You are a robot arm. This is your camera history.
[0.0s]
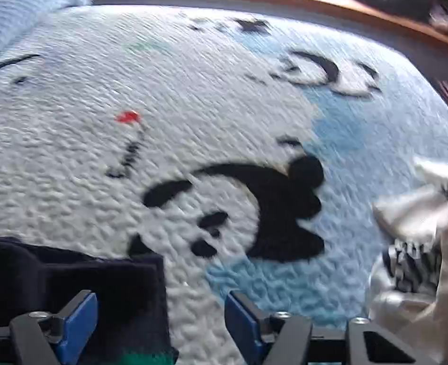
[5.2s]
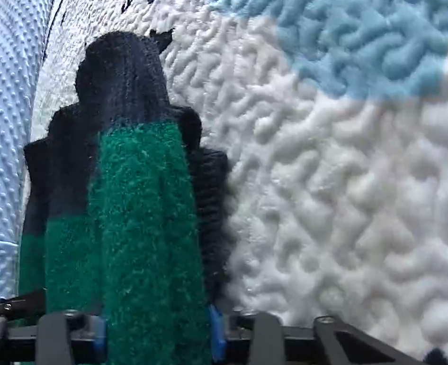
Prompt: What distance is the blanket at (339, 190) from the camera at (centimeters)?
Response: around 12.0 cm

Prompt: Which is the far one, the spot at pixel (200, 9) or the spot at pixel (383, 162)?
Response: the spot at pixel (200, 9)

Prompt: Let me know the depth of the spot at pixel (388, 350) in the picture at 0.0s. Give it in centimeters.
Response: around 7.6 cm

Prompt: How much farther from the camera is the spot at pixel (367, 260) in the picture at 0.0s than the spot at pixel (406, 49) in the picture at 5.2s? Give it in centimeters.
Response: 20.0 cm

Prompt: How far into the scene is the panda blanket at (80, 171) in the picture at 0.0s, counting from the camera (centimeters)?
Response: around 37.1 cm

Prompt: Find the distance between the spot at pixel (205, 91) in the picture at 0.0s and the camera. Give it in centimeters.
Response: around 52.0 cm

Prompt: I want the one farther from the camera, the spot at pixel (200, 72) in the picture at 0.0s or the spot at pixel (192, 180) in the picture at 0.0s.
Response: the spot at pixel (200, 72) in the picture at 0.0s

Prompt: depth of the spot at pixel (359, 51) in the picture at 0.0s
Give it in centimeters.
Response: around 75.2 cm

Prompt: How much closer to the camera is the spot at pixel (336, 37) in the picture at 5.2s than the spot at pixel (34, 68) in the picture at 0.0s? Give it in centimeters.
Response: 46.0 cm

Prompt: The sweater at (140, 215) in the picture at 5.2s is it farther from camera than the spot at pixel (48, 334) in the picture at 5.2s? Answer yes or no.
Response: yes

